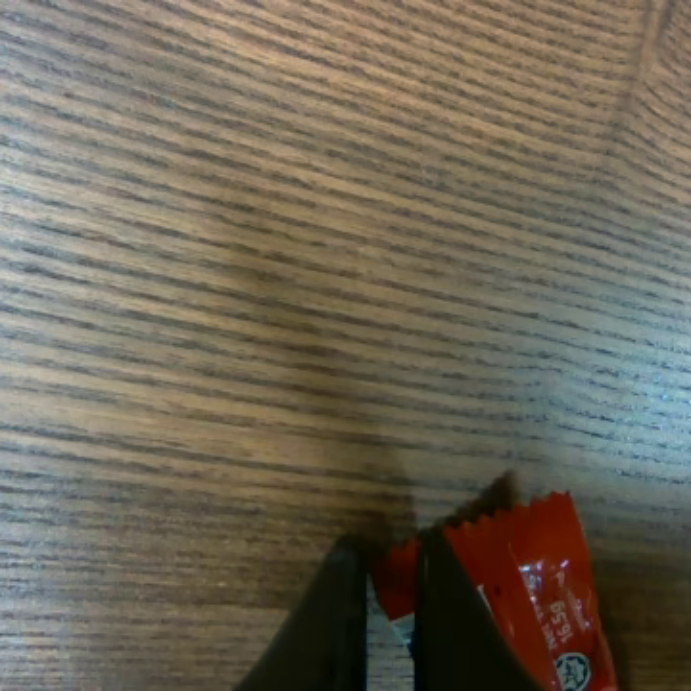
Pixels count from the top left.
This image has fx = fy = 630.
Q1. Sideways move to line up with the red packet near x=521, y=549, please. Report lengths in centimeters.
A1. right 2.1

